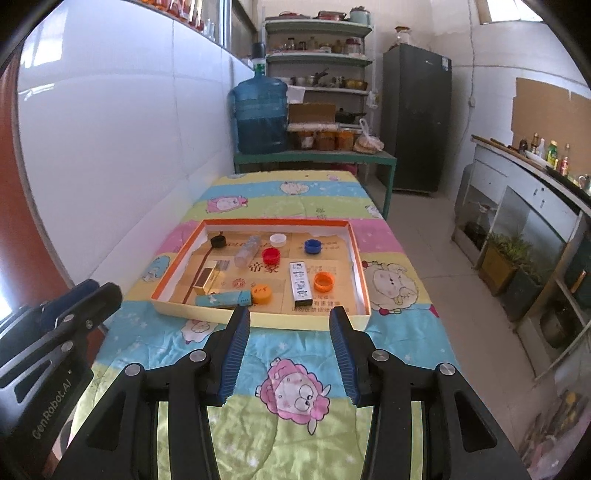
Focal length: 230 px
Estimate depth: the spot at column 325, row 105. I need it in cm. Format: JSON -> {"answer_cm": 100.0}
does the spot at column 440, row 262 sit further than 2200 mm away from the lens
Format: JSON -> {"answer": false}
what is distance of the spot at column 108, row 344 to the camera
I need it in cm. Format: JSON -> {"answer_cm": 23.8}
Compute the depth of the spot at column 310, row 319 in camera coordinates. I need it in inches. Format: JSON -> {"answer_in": 10.3}
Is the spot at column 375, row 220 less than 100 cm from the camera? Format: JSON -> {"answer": true}
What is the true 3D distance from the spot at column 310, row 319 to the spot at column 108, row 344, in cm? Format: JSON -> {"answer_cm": 30.3}
